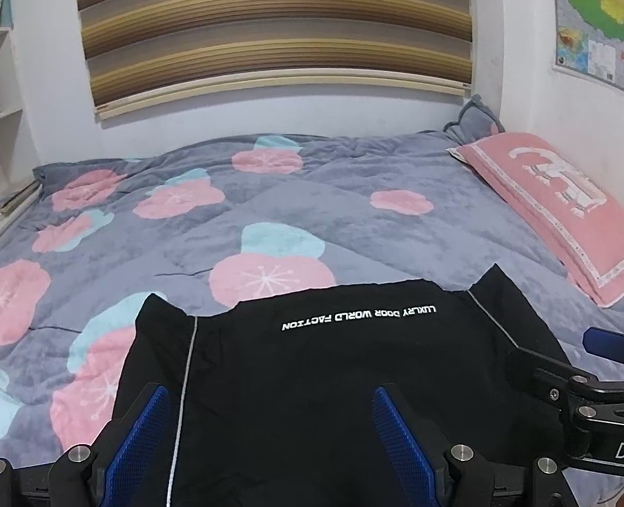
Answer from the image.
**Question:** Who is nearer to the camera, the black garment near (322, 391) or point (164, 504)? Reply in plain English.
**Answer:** Comparing how far the black garment near (322, 391) and point (164, 504) are from the camera, the nearer is point (164, 504).

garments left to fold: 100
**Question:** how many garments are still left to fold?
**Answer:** there are 100 garments left to fold.

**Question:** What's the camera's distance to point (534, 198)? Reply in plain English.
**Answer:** From where the picture was taken, point (534, 198) is about 719 mm away.

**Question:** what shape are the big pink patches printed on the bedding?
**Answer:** they're shaped like rounded flowers.

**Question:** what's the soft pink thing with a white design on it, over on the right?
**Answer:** it's a pillow.

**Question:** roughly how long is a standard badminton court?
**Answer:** a standard badminton court is about 13.4 metres long.

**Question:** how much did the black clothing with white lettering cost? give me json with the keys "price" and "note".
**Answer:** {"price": null, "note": "can't tell the price from the photo"}

